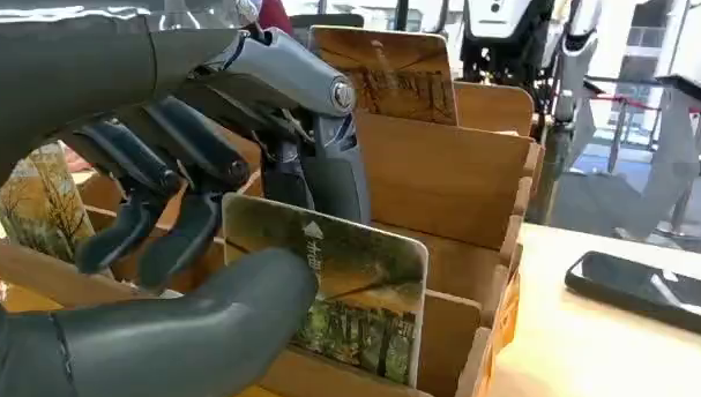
The additional distance from the camera to the spot at pixel 467,151, beyond the spot at pixel 10,211, is 5.1 centimeters.
Between the spot at pixel 57,189 and the spot at pixel 363,115, the more distant from the lens is the spot at pixel 363,115.
The camera depth at the spot at pixel 52,187 is 15.6 centimeters.
The straight-line distance between the spot at pixel 10,211 and the spot at pixel 52,187 is 2.8 centimeters.
The spot at pixel 57,189 and the spot at pixel 17,196 sit about 2.0 centimeters from each other.
The direct distance between the spot at pixel 363,115 and the spot at pixel 467,151 works out to 4.8 centimeters.
From the viewpoint of this photo, the spot at pixel 17,196 is 16.3 centimeters away.
